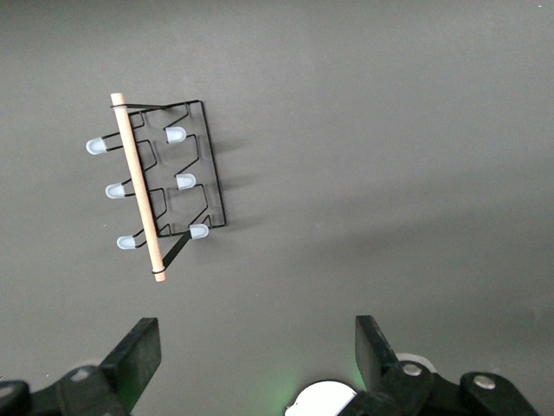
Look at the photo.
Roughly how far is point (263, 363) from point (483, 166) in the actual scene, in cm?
57 cm
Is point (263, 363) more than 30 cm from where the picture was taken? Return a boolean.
true
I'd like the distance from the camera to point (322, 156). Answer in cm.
59 cm
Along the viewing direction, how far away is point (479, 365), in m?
0.70 m
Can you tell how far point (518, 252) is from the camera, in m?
0.64 m
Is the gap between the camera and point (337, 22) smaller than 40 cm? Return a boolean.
false
